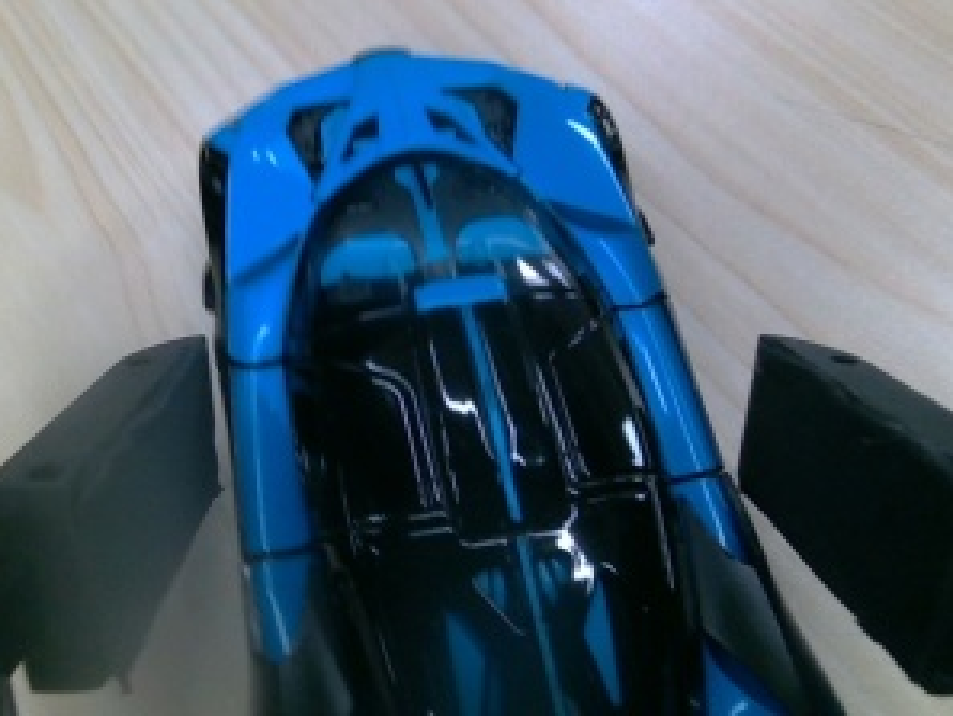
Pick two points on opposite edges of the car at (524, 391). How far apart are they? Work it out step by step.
Actual size ≈ 5.3 cm
Opposite edges: (229, 430), (687, 371)
Size in pixels = √((687 - 229)² + (430 - 371)²) = 462 px
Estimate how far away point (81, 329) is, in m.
0.121
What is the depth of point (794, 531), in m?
0.082
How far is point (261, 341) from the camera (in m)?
0.080
